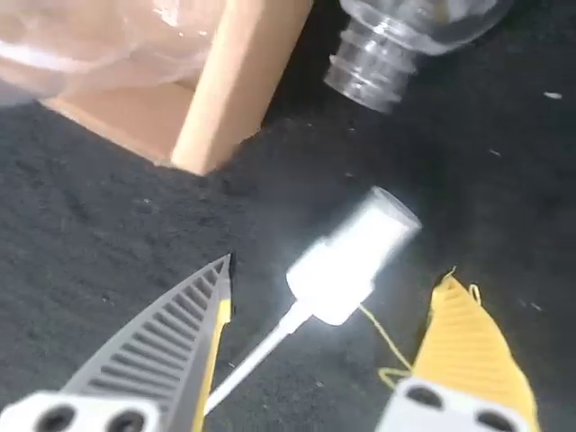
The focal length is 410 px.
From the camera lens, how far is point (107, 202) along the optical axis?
0.605 ft

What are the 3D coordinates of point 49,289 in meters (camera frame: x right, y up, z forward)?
(-0.118, -0.040, 0.212)

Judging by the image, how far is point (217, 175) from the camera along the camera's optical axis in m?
0.16

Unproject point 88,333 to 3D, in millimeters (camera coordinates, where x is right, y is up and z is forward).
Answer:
(-97, -63, 212)

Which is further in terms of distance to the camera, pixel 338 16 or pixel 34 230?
pixel 34 230

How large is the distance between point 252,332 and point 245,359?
1.4cm

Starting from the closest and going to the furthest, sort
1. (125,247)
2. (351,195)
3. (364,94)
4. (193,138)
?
(193,138) → (364,94) → (351,195) → (125,247)

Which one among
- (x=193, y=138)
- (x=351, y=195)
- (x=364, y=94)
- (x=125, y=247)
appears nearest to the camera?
(x=193, y=138)

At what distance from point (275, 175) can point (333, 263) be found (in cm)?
4.4

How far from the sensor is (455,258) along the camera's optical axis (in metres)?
0.14

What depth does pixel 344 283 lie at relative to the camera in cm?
12.9

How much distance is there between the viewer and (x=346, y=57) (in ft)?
0.38

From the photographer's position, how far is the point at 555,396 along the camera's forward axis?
0.15 m

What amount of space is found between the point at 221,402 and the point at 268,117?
136 mm

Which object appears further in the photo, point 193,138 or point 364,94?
point 364,94

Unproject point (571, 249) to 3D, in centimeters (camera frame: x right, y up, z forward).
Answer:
(9.5, -1.3, 13.3)

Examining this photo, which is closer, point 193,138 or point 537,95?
point 193,138

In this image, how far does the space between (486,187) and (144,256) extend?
0.14 meters

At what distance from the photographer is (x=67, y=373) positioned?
0.23 metres

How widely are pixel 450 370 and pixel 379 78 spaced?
77mm

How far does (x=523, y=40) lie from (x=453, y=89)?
2.3cm

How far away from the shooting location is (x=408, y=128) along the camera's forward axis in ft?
0.45

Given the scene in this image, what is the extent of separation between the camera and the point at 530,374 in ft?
0.48
